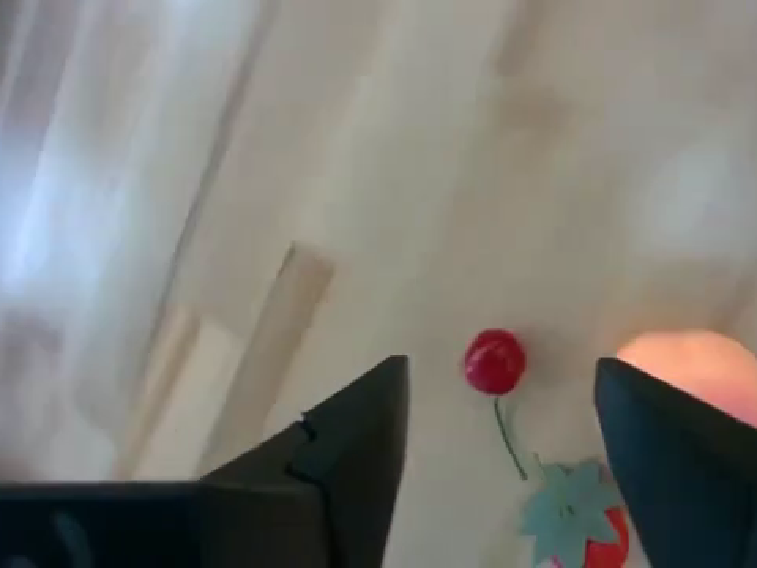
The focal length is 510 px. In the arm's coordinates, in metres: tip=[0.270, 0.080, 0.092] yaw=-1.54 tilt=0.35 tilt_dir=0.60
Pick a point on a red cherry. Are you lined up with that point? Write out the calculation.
Red cherry: pixel (494, 362)
Going straight down, the gripper lands at: (530, 323)
Error right in the image ≈ -0.012 m
Error up in the image ≈ -0.012 m
Image right, in the arm's axes = (cos(yaw), sin(yaw)) = (cos(-1.54), sin(-1.54)) = (0.031, -1.000)
Image up, in the arm's axes = (-sin(yaw), cos(yaw)) = (1.000, 0.031)
Move = error right × image right + error up × image up = -0.012 × (0.031, -1.000) + (-0.012) × (1.000, 0.031) = (-0.012, 0.012) m
New position = tip + move = (0.270, 0.080) + (-0.012, 0.012) = (0.258, 0.092) m
Distance to move = √((-0.012)² + 0.012²) = 0.017 m
Lined up (within 0.02 m)? 0.017 < 0.02, so yes
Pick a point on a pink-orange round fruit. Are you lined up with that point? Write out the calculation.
Pink-orange round fruit: pixel (702, 379)
Going straight down, the gripper lands at: (530, 323)
Error right in the image ≈ 0.055 m
Error up in the image ≈ -0.012 m
Image right, in the arm's axes = (cos(yaw), sin(yaw)) = (cos(-1.54), sin(-1.54)) = (0.031, -1.000)
Image up, in the arm's axes = (-sin(yaw), cos(yaw)) = (1.000, 0.031)
Move = error right × image right + error up × image up = 0.055 × (0.031, -1.000) + (-0.012) × (1.000, 0.031) = (-0.010, -0.055) m
New position = tip + move = (0.270, 0.080) + (-0.010, -0.055) = (0.260, 0.025) m
Distance to move = √((-0.010)² + (-0.055)²) = 0.056 m
Lined up (within 0.02 m)? 0.056 ≥ 0.02, so no
